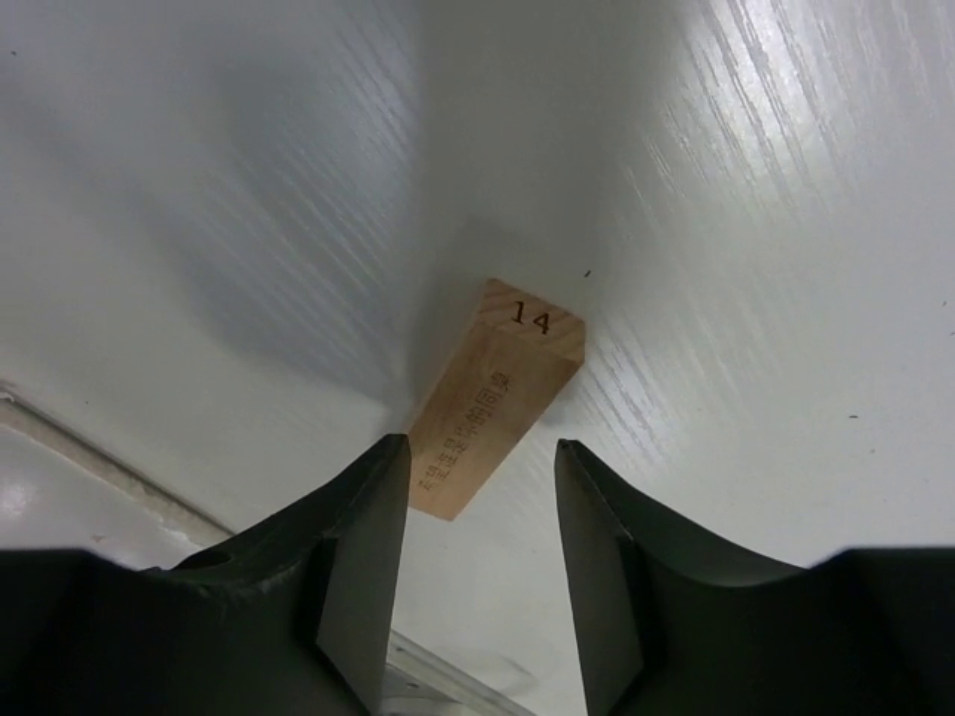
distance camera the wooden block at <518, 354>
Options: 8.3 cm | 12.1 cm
12.1 cm
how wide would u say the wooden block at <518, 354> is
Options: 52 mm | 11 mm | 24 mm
24 mm
